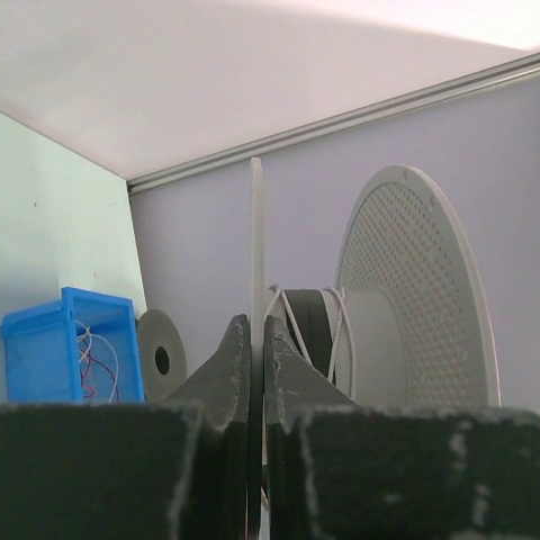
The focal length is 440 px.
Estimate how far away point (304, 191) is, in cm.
97.7
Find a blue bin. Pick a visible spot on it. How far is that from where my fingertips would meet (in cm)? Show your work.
Where the fingertips would meet: pixel (259, 325), depth ≈ 14.9 cm
Blue bin: pixel (42, 349), depth ≈ 54.8 cm
Ahead = object depth - fingertip depth = 54.8 - 14.9 = 39.9 cm
Right of the fingertips ≈ -27.8 cm
Down from the fingertips ≈ 7.8 cm
Distance = √(ahead² + right² + down²) = √(39.9² + (-27.8)² + 7.8²) = 49.3 cm
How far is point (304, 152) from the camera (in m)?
0.984
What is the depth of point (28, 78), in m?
0.614
